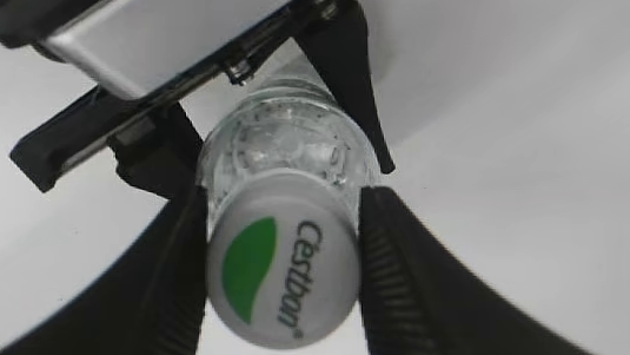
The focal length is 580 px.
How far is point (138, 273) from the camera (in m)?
0.085
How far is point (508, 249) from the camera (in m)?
0.276
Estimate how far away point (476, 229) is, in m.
0.276
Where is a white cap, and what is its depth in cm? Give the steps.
Position in the image: (284, 269)
Opposite edges: (284, 171), (284, 348)
Apparent span = 348 − 171 = 177 px
Real span ≈ 3.2 cm
Distance from the camera = focal length × real span ÷ apparent span = 580 × 3.2 ÷ 177 = 10.5 cm
